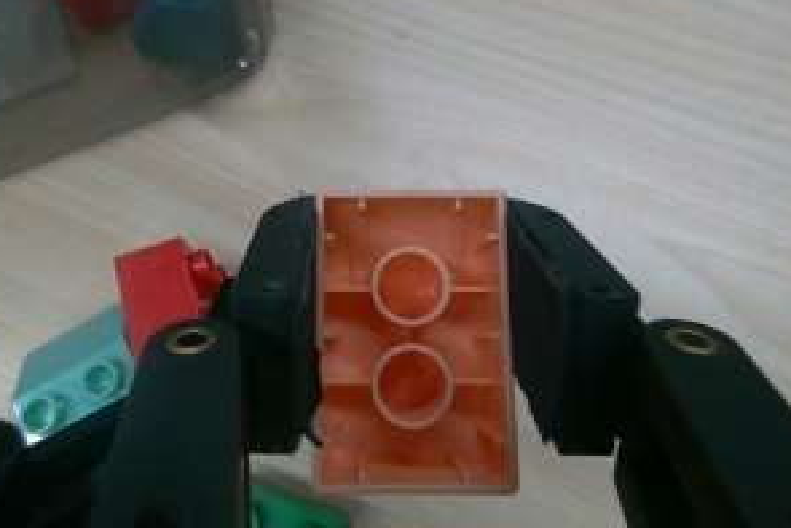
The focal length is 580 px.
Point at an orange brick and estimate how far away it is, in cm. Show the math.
Pixel: (414, 339)
Edges: (414, 194), (414, 491)
Apparent size = 491 - 194 = 297 px
Actual size ~ 4.4 cm
Distance from the camera = focal length * actual size / apparent size = 580 * 4.4 / 297 = 8.6 cm
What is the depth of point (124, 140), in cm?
20.5
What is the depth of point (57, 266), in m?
0.189
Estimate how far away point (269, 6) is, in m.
0.195
